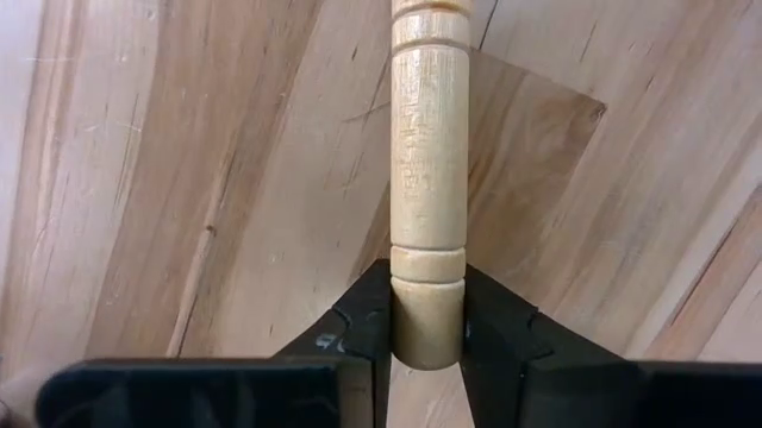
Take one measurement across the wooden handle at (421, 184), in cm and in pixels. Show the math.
Actual size: about 1.6 cm
Opposite edges: (391, 184), (467, 185)
Apparent size = sqrt((467 - 391)^2 + (185 - 184)^2) = 76 px
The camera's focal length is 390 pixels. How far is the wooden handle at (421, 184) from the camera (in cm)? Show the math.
Distance from the camera = focal length * actual size / apparent size = 390 * 1.6 / 76 = 8.2 cm
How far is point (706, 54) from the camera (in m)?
0.098
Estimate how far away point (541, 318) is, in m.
0.070
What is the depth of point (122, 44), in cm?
10.2
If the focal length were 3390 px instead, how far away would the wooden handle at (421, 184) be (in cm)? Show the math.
Distance from the camera = focal length * actual size / apparent size = 3390 * 1.6 / 76 = 71.4 cm
